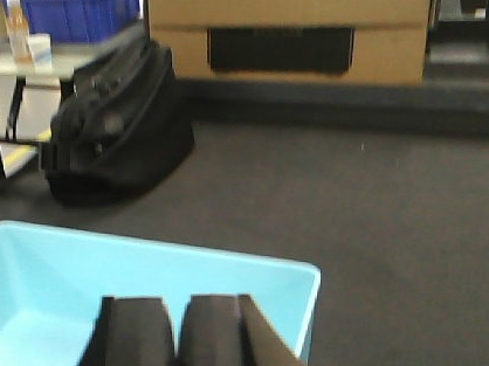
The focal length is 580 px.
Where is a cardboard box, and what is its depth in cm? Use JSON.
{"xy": [326, 9], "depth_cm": 95.1}
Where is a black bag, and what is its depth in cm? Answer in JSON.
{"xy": [123, 130], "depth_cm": 80.8}
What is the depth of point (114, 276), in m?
0.553
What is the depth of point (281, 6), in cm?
97.5
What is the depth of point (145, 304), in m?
0.107
